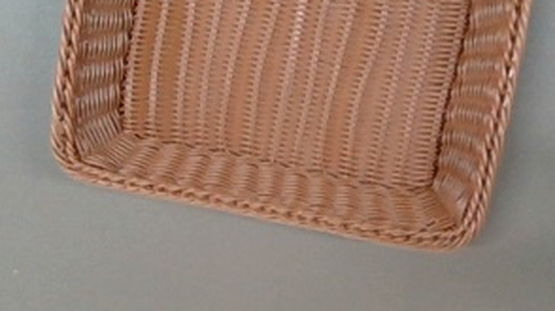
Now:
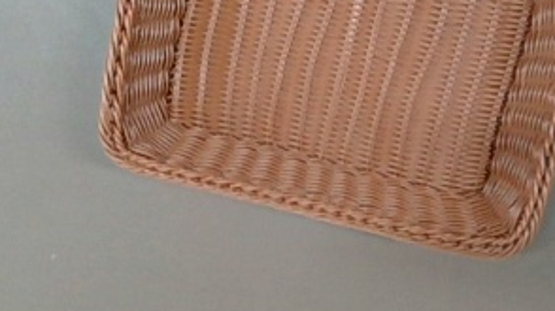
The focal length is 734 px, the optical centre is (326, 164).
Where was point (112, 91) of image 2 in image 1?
[62, 105]
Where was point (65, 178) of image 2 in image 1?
[23, 192]
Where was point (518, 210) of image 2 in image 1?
[464, 202]
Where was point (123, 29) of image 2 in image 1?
[70, 44]
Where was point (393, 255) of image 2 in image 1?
[348, 253]
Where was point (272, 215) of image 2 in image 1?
[226, 219]
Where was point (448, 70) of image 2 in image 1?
[391, 70]
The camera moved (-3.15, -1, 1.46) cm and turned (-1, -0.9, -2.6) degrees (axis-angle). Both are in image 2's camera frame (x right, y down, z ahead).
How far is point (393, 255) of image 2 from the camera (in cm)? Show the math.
Same point in image 1: (348, 253)
Lens distortion: small
Without the rotation = (348, 253) rotated by (1, 0.9, 2.6) degrees = (356, 241)
Parallax in x = 356 − 393 = -37 px
Pixels from centre = 356 − 326 = 30 px
Depth = (focal length × move right − pixels from centre × move ahead) ÷ parallax = (734 × (-3.15) − 30 × 1.46) ÷ (-37) = (-2312.1 − 43.8) ÷ (-37) = -2355.9 ÷ (-37) = 63.7 cm
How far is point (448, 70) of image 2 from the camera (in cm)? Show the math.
Same point in image 1: (391, 70)
Lens distortion: small
Without the rotation = (391, 70) rotated by (1, 0.9, 2.6) degrees = (407, 60)
Parallax in x = 407 − 448 = -41 px
Pixels from centre = 407 − 326 = 81 px
Depth = (focal length × move right − pixels from centre × move ahead) ÷ parallax = (734 × (-3.15) − 81 × 1.46) ÷ (-41) = (-2312.1 − 118.26) ÷ (-41) = -2430.36 ÷ (-41) = 59.3 cm
